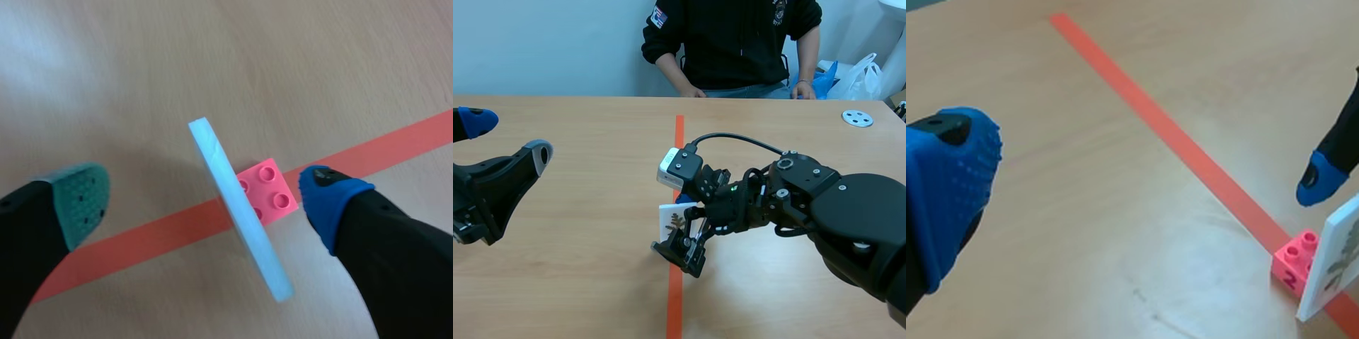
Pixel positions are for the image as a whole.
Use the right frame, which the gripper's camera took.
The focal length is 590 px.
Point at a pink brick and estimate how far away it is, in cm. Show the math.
Pixel: (1293, 260)
Edge pixels: (1284, 284), (1301, 232)
Size in pixels = sqrt((1301 - 1284)^2 + (284 - 232)^2) = 55 px
Real size ≈ 3.4 cm
Distance from the camera = focal length * real size / size in pixels = 590 * 3.4 / 55 = 36.5 cm
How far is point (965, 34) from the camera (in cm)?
57.8
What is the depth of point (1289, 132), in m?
0.46
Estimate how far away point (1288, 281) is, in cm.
35.6
